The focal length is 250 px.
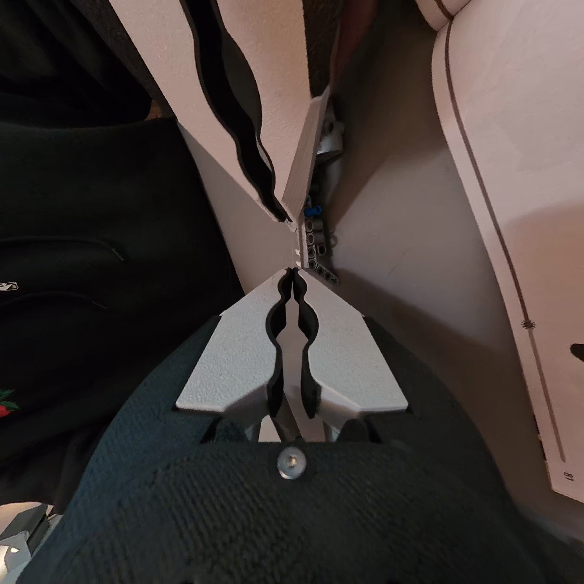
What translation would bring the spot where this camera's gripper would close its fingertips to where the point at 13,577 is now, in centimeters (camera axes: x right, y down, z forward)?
(-200.7, 207.0, 161.2)

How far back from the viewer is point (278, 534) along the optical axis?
4.1 centimetres

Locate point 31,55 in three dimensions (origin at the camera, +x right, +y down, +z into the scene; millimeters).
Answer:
(-233, -212, 220)

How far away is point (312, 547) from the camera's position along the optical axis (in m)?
0.040

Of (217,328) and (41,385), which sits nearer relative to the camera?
(217,328)

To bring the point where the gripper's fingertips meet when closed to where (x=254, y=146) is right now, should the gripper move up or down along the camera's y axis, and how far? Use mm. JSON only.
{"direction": "up", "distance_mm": 52}

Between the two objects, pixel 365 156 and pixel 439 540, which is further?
pixel 365 156

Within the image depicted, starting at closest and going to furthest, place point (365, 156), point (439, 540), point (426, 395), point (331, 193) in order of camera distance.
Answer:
point (439, 540), point (426, 395), point (365, 156), point (331, 193)

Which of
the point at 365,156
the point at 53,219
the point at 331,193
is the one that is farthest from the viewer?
the point at 53,219

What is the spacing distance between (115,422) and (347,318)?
0.250ft

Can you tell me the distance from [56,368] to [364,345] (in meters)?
0.301

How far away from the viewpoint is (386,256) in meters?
0.138

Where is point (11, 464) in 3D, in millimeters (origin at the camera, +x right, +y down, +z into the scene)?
(-261, 160, 228)

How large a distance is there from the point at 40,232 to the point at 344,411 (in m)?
0.311

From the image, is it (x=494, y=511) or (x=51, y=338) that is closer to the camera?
(x=494, y=511)

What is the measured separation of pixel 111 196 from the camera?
10.10 inches

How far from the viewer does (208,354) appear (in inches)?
3.09

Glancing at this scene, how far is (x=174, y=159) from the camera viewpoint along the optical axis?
11.90 inches

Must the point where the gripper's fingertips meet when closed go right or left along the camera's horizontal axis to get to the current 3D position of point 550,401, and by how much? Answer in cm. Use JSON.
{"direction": "right", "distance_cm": 10.4}

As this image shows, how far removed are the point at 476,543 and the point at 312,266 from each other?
0.134 metres

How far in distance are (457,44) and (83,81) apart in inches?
13.28

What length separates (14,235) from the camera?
222 millimetres

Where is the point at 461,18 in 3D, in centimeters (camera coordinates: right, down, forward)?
(5.7, -9.1, 8.2)

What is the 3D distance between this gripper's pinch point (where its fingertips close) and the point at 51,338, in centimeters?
24.9

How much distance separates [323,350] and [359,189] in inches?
3.95

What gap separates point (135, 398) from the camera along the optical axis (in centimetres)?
6.5

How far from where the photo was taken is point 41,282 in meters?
0.230
